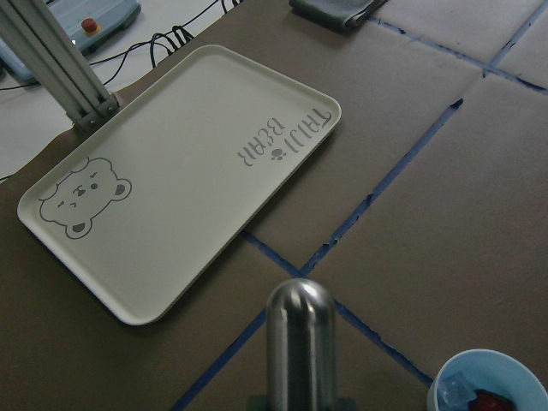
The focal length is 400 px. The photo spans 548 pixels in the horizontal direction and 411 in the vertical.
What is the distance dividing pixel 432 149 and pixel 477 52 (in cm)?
18.2

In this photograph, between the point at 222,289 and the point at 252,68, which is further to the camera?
the point at 252,68

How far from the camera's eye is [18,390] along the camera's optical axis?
0.41 meters

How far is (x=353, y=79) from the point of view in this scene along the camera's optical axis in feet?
1.82

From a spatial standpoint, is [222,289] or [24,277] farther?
[24,277]

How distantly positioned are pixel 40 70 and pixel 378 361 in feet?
1.65

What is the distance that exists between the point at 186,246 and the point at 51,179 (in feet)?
0.74

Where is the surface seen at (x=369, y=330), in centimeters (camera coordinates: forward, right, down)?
(39.0, 9.3, 12.0)

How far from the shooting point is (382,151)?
1.603ft

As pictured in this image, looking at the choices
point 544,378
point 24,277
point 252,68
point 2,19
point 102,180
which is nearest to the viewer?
point 544,378

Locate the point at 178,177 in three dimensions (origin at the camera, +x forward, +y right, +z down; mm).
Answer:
(508, -122, -38)

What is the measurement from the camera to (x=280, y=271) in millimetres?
432

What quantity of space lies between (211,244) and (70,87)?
0.28 metres

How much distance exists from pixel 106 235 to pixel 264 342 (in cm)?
23.3

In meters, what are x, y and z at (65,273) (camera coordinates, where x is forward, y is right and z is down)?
(0.464, -0.244, 0.077)

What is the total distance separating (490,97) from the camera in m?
0.51

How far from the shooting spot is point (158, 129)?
553mm

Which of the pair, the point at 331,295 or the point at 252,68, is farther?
the point at 252,68

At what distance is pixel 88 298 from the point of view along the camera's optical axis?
44.5 cm

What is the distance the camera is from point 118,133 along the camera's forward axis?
0.56 meters

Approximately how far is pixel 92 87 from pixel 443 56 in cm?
48.3

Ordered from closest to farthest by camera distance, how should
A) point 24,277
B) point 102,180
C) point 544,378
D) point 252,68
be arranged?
point 544,378 → point 24,277 → point 102,180 → point 252,68

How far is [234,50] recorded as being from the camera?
61.8cm
